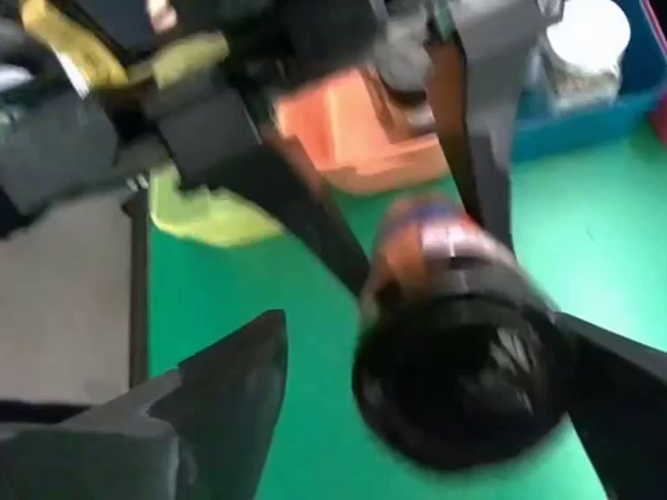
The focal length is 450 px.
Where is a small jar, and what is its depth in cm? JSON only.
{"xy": [587, 40], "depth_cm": 27.0}
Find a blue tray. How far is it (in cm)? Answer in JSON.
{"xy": [549, 134], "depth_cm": 33.0}
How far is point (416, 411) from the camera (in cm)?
8.7
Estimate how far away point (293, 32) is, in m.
0.111
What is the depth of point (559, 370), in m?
0.085
